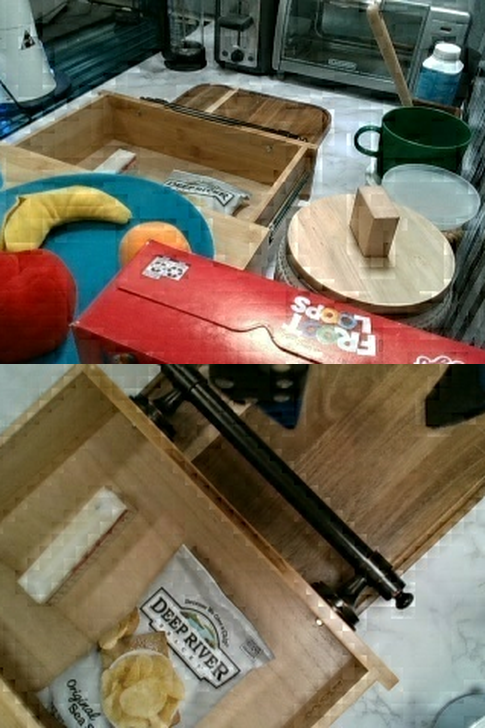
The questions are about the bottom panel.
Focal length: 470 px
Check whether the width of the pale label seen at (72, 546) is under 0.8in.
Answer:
no
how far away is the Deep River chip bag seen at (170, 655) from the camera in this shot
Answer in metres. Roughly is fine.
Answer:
0.40
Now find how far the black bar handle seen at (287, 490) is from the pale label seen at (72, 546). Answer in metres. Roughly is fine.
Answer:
0.20
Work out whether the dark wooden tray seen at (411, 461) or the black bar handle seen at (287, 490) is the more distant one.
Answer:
dark wooden tray
